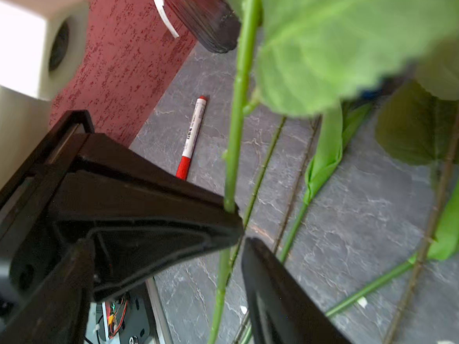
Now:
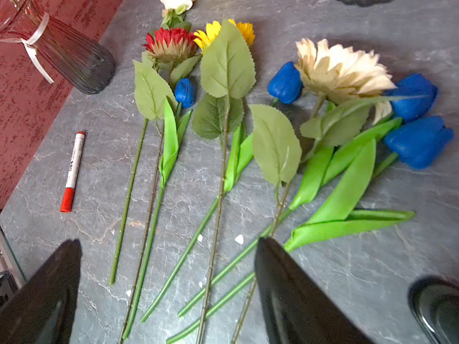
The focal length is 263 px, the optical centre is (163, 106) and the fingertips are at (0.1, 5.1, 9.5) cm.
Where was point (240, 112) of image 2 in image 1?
out of view
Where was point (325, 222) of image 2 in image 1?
out of view
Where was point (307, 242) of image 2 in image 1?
out of view
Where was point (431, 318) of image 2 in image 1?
out of view
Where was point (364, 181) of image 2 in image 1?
out of view
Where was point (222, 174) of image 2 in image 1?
[426, 226]
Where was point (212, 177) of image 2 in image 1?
[401, 221]
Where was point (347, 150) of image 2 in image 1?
out of view
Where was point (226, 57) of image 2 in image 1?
out of view
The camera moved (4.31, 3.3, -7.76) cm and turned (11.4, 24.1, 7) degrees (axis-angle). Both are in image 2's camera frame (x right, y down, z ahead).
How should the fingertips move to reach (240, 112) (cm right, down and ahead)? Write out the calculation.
Match in image 1: out of view, so can't triangulate
Estimated depth ≈ 33.7 cm
Right of the camera = (x − centre x) × depth / focal length = (240 − 163) × 33.7 / 263 = 9.9 cm
Down from the camera = (y − centre y) × depth / focal length = (112 − 106) × 33.7 / 263 = 0.8 cm
From the fingertips = (right, down, depth) − fingertips = (9.9, 0.8, 33.7) − (0.1, 5.1, 9.5) = (9.8, -4.3, 24.2) cm
Between the fingers? no
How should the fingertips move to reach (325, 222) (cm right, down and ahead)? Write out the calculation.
Match in image 1: out of view, so can't triangulate
Estimated depth ≈ 23.7 cm
Right of the camera ≈ 14.6 cm
Down from the camera ≈ 9.8 cm
From the fingertips = (right, down, depth) − fingertips = (14.6, 9.8, 23.7) − (0.1, 5.1, 9.5) = (14.5, 4.7, 14.2) cm
Between the fingers? no
